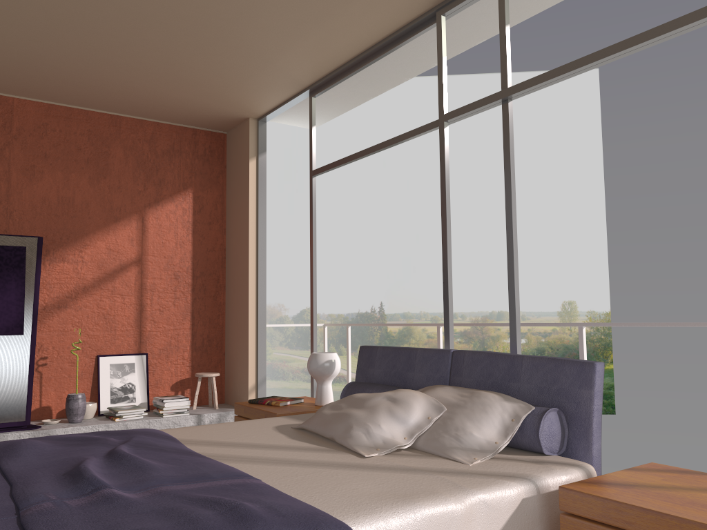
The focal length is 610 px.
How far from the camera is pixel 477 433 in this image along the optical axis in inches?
97.4

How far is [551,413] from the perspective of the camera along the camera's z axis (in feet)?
8.15

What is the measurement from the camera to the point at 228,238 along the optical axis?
21.2 ft

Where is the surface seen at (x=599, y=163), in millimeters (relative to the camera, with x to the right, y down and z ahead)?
(9049, -3744, 22509)

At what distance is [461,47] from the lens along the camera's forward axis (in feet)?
15.2

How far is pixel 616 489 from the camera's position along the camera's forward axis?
6.46 ft

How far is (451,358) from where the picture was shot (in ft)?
10.4

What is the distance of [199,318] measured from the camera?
628cm

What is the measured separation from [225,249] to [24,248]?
1978 mm

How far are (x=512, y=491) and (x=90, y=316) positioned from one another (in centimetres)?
473

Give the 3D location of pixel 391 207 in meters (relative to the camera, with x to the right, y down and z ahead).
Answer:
(1.44, -2.17, 23.06)

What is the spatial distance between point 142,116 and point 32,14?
6.72ft

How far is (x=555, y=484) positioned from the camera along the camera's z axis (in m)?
2.16

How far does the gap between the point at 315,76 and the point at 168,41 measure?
1.24 m

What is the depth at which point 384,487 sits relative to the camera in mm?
2016

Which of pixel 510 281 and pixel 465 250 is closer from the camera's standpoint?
pixel 510 281

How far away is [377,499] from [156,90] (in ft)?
15.0

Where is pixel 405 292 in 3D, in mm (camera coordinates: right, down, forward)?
(1934, 1038, 22722)

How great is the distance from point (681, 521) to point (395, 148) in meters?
22.2

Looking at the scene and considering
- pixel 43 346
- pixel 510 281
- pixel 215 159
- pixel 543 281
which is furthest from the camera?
pixel 543 281

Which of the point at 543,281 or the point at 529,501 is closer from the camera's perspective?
the point at 529,501

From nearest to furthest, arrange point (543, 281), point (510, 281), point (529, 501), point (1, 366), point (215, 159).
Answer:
1. point (529, 501)
2. point (510, 281)
3. point (1, 366)
4. point (215, 159)
5. point (543, 281)

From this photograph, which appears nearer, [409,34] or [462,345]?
[409,34]
